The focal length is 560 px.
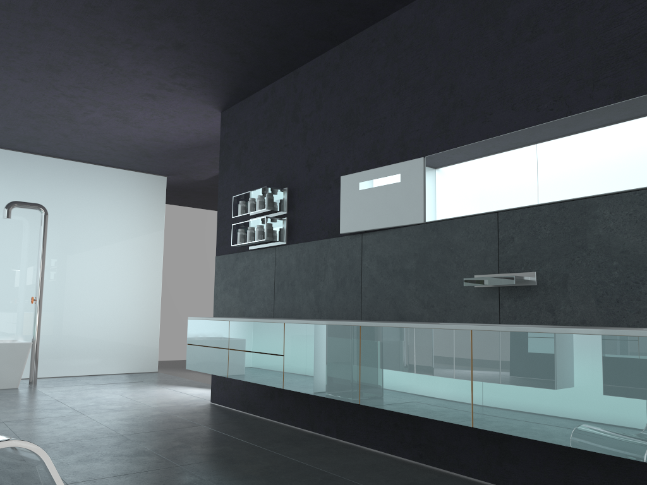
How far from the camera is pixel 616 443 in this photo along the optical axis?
8.12 feet

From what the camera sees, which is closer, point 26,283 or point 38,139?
point 38,139

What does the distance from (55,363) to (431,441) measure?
24.7ft

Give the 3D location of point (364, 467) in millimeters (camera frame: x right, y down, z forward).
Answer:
(305, 1590, 4194)

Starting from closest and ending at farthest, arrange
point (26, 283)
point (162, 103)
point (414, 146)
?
point (414, 146)
point (162, 103)
point (26, 283)

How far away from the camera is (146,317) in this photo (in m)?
10.5

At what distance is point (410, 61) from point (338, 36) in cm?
99

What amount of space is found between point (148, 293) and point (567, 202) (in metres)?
8.63

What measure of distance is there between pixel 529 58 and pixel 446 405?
7.86 feet

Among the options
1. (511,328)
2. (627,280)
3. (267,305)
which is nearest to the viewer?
(511,328)

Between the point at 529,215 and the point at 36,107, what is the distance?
6.54 m

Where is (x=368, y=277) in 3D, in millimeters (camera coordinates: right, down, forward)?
(395, 200, 4902)

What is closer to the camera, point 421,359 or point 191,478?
point 421,359

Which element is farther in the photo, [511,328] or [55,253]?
[55,253]

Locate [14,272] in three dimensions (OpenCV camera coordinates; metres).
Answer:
(-5.09, 0.29, 9.23)

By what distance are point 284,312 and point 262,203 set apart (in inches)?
47.9

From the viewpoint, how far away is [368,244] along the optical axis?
4936 millimetres

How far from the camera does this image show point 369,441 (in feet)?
15.6

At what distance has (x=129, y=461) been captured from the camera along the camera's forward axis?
4.25m

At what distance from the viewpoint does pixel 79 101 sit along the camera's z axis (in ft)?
23.5

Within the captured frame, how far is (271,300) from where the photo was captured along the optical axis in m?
6.11

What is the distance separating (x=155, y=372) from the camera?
10.5m

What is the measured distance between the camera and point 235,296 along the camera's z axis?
6743 millimetres
